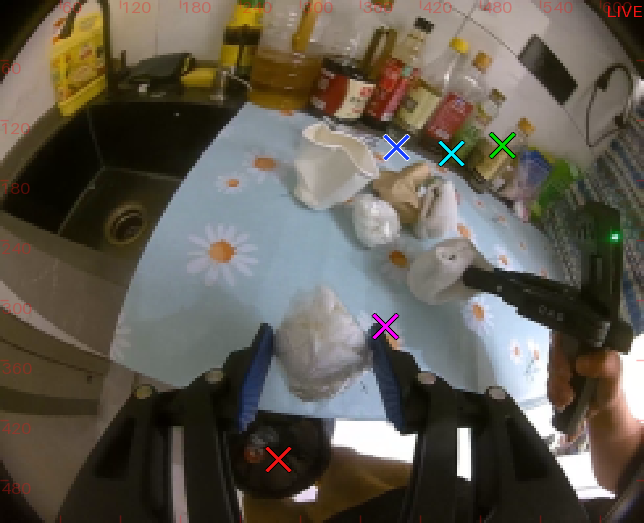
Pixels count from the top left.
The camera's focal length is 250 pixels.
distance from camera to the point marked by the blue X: 0.402 meters
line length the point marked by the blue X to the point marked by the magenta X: 0.337 meters
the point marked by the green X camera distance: 0.340 meters
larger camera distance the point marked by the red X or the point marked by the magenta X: The point marked by the red X
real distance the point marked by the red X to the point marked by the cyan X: 0.798 meters
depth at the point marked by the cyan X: 0.436 meters
